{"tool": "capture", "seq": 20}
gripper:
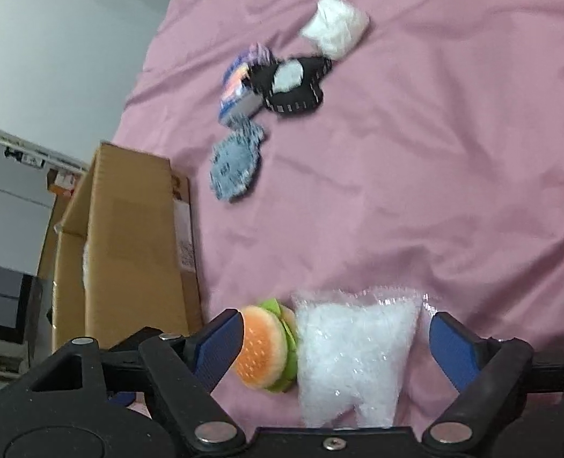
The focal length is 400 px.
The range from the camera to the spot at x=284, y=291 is 24.1 centimetres.
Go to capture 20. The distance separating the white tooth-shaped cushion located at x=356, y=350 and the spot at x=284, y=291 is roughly 7.1 centimetres.
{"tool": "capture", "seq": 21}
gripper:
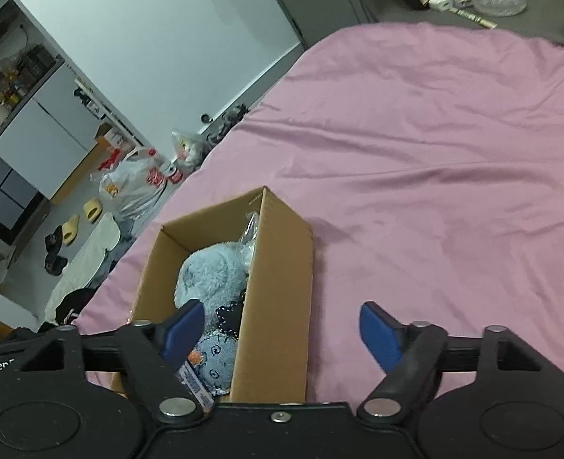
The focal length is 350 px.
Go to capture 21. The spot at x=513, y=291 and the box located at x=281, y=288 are 18.9 centimetres apart.
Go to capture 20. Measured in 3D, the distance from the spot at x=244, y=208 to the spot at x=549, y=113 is 21.2 centimetres.
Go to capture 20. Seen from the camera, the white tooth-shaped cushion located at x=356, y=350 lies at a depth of 18.1 centimetres.
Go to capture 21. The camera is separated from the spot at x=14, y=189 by 231.1 centimetres.
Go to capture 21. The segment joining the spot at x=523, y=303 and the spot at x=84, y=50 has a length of 145.2 centimetres.
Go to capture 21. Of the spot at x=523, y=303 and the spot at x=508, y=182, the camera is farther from the spot at x=508, y=182.
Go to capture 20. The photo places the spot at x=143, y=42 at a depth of 143.9 centimetres.
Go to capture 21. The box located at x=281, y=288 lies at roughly 27.3 centimetres from the camera.
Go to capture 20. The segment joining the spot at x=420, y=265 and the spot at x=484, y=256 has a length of 3.2 centimetres.
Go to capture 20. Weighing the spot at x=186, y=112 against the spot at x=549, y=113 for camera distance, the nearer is the spot at x=549, y=113.
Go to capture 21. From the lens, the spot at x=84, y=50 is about 104.4 centimetres away.
